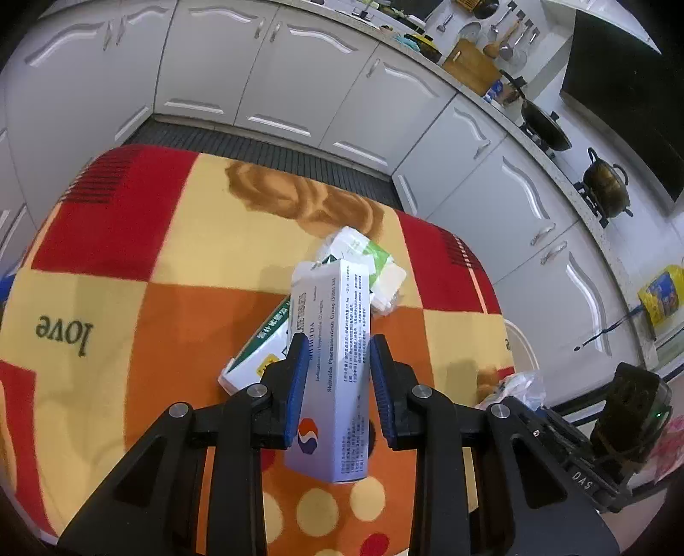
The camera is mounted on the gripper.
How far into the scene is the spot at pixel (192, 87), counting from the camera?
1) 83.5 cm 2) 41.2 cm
1

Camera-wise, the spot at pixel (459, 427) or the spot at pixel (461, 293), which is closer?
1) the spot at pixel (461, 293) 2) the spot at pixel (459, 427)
2

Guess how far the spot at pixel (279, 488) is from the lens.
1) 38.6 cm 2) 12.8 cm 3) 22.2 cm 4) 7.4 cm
2

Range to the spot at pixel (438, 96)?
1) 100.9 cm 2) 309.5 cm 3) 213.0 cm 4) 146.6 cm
1

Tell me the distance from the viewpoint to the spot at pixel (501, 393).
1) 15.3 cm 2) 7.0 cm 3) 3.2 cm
1

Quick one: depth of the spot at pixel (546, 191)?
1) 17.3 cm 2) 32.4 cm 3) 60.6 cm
3

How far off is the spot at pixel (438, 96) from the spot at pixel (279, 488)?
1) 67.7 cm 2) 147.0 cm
2

